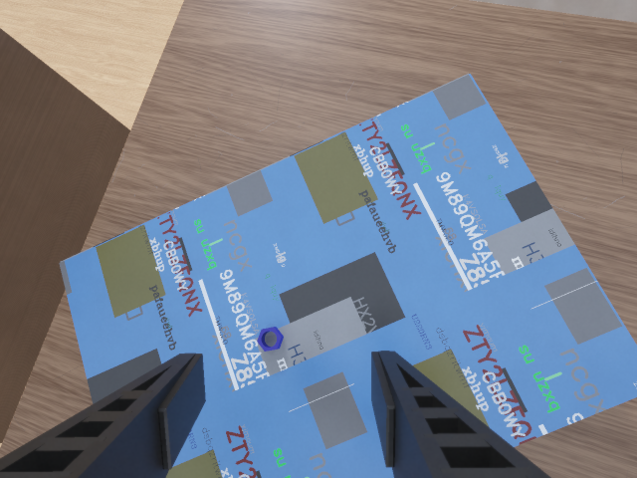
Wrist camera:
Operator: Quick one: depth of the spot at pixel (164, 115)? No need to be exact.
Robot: 25 centimetres
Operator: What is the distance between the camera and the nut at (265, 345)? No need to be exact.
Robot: 17 centimetres
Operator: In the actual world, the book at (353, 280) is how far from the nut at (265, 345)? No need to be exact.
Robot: 5 centimetres
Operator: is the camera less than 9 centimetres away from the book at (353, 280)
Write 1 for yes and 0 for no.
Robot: 0
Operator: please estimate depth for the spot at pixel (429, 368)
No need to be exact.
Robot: 17 centimetres
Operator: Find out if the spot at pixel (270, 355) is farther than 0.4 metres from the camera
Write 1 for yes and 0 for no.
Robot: 0
